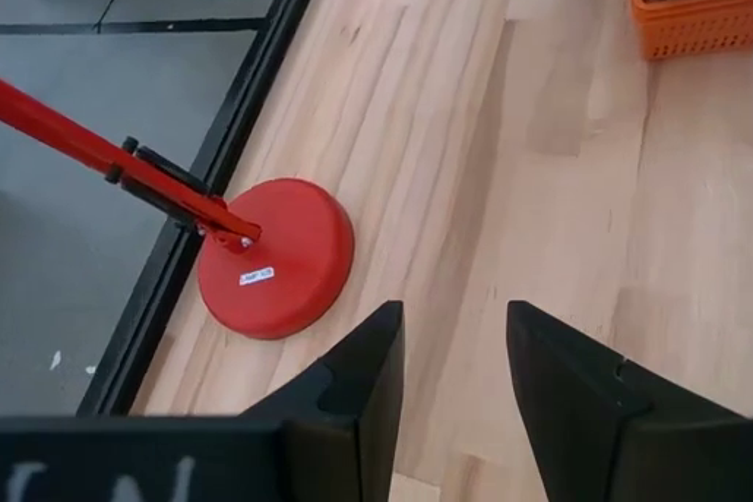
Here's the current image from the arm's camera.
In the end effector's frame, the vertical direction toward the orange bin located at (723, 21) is up.
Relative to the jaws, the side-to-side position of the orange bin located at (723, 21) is 0.221 m right.
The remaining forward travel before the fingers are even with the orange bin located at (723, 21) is 0.295 m.
